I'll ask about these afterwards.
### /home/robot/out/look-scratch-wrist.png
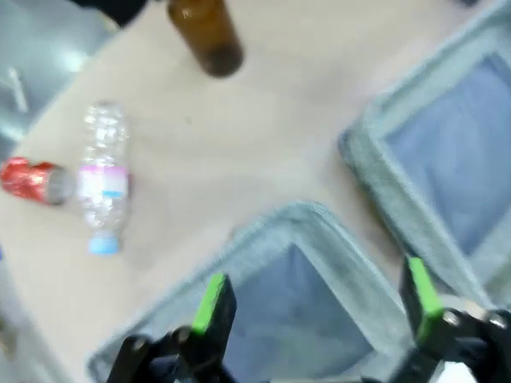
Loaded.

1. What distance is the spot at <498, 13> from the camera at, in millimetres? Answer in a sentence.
The distance from the camera to the spot at <498, 13> comes out to 214 mm.
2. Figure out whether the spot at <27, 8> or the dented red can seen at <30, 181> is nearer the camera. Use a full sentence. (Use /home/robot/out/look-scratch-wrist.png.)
From the camera's viewpoint, the closer of the dented red can seen at <30, 181> and the spot at <27, 8> is the dented red can seen at <30, 181>.
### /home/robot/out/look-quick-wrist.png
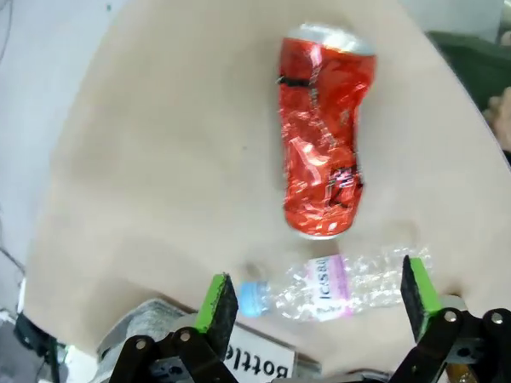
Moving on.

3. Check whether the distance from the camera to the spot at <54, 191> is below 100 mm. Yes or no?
no
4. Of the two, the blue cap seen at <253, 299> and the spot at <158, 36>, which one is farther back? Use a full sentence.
Measured from the camera, the farther of the blue cap seen at <253, 299> and the spot at <158, 36> is the blue cap seen at <253, 299>.
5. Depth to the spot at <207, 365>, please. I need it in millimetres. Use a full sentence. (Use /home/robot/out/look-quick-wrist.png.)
In camera coordinates, the spot at <207, 365> has a depth of 80 mm.
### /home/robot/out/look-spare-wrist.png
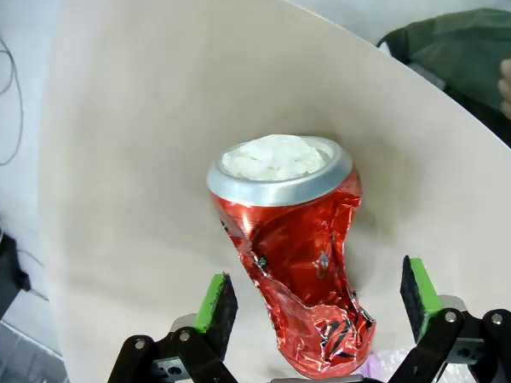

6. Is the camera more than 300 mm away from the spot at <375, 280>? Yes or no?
no
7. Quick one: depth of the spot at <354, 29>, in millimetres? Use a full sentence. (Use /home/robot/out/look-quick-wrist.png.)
The distance between the lens and the spot at <354, 29> is 172 mm.
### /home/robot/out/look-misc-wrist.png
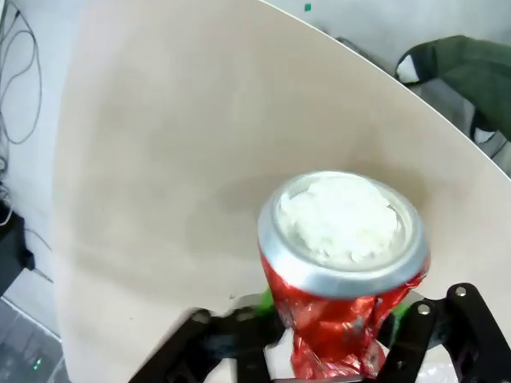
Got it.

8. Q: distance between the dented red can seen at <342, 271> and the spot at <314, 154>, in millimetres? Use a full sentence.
Measured in 3D, the distance from the dented red can seen at <342, 271> to the spot at <314, 154> is 54 mm.
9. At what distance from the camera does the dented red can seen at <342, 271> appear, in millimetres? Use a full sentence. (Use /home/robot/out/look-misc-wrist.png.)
The dented red can seen at <342, 271> lies at roughly 86 mm from the camera.
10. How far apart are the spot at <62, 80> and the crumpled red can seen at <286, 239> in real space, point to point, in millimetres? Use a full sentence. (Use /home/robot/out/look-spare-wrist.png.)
In the real scene, the spot at <62, 80> and the crumpled red can seen at <286, 239> are separated by 127 mm, point to point.
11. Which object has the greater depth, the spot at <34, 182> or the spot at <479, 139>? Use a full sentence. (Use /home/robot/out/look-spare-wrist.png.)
Looking at the spot at <34, 182> and the spot at <479, 139>, the one further back is the spot at <34, 182>.
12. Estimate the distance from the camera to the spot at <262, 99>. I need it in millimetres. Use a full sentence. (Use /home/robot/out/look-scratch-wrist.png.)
Looking through the camera, the spot at <262, 99> is about 330 mm away.
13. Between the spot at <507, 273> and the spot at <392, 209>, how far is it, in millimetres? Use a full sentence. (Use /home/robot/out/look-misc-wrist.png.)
The distance from the spot at <392, 209> to the spot at <507, 273> is 115 mm.
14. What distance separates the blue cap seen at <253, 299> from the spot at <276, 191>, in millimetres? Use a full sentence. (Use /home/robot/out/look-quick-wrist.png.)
The 3D distance between the blue cap seen at <253, 299> and the spot at <276, 191> comes to 95 mm.
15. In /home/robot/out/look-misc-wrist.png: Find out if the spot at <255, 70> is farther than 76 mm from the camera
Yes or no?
yes
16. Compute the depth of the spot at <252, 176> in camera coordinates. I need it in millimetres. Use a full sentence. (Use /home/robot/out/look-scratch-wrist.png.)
The camera sees the spot at <252, 176> at a depth of 324 mm.
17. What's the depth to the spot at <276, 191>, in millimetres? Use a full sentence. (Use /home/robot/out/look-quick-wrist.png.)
The camera is separated from the spot at <276, 191> by 237 mm.
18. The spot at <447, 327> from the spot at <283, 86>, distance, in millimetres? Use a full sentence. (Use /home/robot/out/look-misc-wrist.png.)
The real-world distance between the spot at <447, 327> and the spot at <283, 86> is approximately 110 mm.
